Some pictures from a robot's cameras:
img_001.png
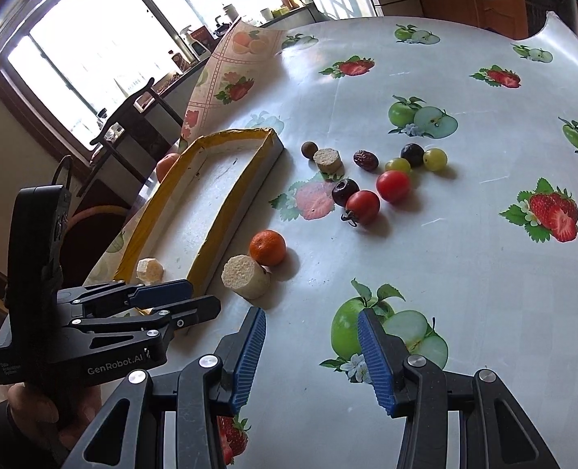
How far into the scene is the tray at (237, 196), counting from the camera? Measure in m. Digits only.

0.294

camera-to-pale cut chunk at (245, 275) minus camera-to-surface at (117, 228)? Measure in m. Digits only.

-0.979

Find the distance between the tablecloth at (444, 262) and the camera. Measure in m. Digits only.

0.169

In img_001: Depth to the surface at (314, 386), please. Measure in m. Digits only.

0.162

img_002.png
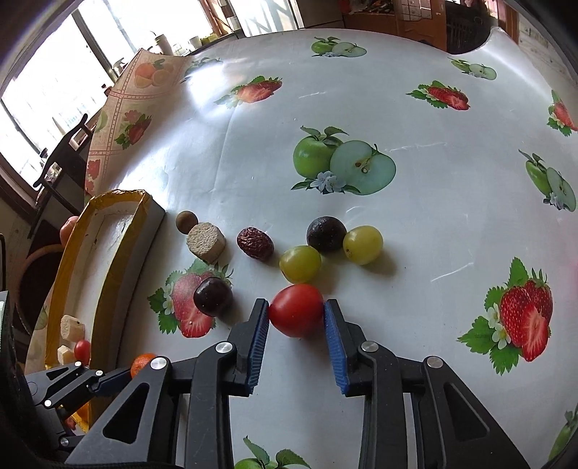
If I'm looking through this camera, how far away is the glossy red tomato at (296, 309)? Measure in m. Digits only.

0.115

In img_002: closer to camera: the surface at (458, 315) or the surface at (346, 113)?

surface at (458, 315)

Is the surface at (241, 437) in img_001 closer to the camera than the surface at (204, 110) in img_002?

Yes.

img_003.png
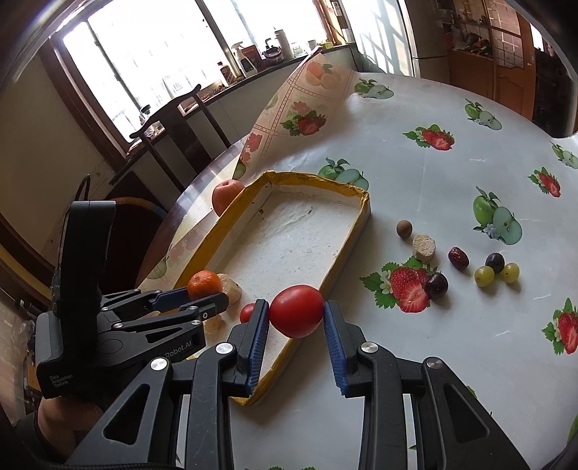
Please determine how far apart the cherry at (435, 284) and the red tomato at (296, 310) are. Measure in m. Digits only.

0.169

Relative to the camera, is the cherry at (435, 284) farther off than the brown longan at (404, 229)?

No.

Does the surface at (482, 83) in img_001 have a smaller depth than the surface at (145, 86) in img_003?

Yes.

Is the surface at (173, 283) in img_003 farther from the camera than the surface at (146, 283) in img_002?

Yes.

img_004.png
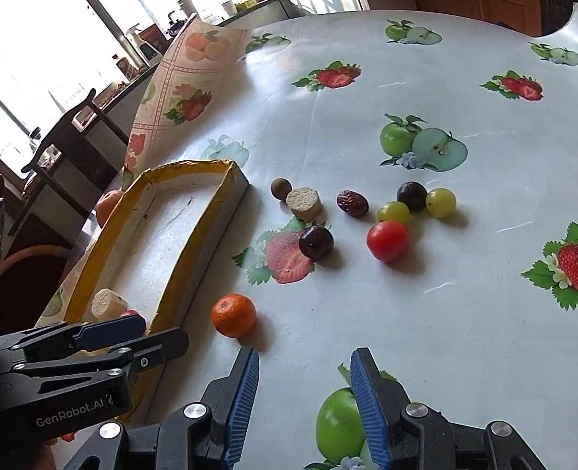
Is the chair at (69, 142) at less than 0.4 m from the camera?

No.

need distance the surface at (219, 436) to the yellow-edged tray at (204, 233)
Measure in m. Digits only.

0.233

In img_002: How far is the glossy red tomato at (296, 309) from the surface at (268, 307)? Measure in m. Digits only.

0.017

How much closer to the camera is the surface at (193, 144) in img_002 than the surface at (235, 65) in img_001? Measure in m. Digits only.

0.242

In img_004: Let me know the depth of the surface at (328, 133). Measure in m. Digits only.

0.325

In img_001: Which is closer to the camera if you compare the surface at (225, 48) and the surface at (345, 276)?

surface at (345, 276)

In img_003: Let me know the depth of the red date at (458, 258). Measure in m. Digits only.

0.207

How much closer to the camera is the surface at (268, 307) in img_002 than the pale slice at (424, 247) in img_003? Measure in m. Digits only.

0.110

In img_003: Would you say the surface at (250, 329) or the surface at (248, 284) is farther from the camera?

surface at (248, 284)

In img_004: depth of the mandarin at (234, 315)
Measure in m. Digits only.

0.214

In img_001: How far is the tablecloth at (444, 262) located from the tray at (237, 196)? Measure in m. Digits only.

0.232

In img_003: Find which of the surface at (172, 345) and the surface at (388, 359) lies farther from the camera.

surface at (172, 345)

